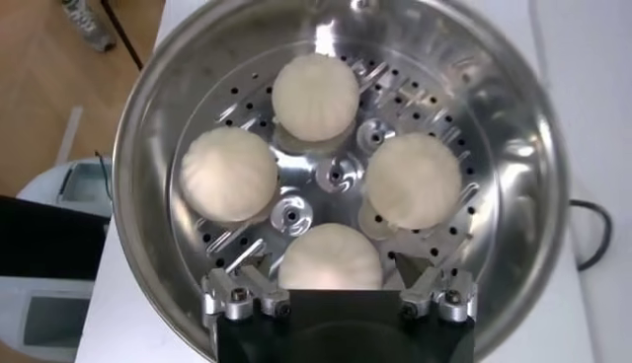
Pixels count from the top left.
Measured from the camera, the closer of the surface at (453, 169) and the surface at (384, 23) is the surface at (453, 169).
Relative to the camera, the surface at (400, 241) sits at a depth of 268mm.
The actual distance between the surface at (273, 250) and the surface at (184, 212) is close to 80mm.
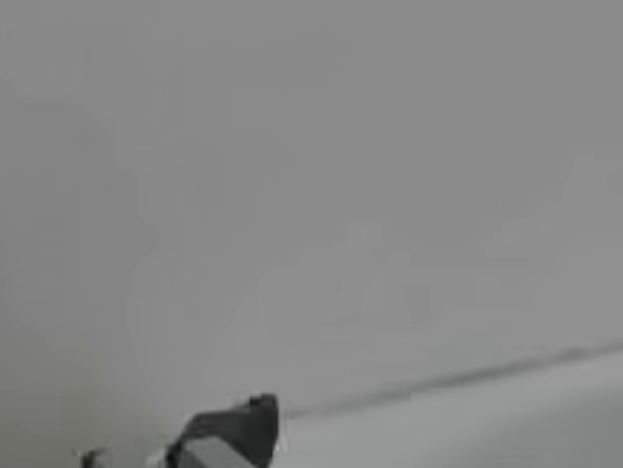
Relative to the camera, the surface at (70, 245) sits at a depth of 717mm.
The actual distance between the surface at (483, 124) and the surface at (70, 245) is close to 314mm.
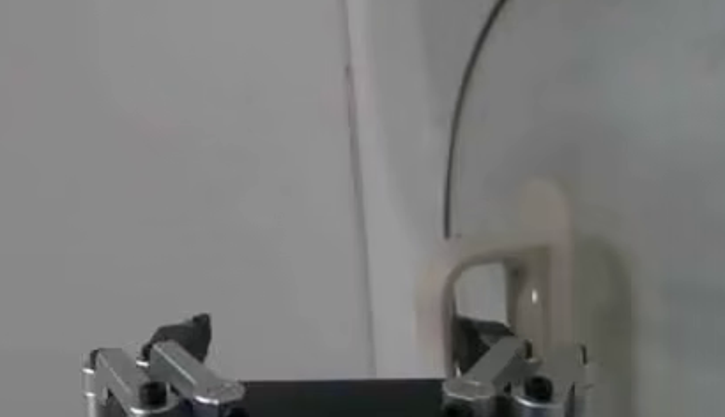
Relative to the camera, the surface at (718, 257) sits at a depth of 171mm.
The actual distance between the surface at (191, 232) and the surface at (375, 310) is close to 189mm.
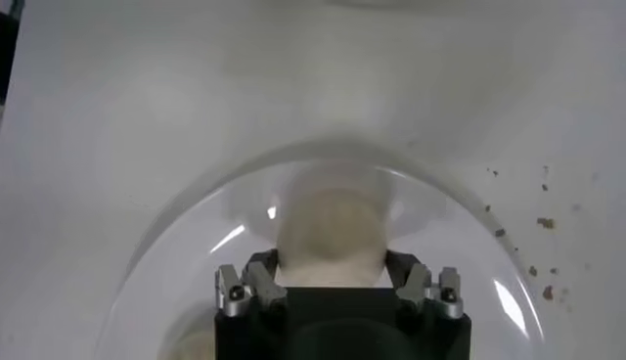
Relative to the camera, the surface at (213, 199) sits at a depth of 231mm.
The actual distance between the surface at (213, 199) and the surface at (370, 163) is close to 119mm.
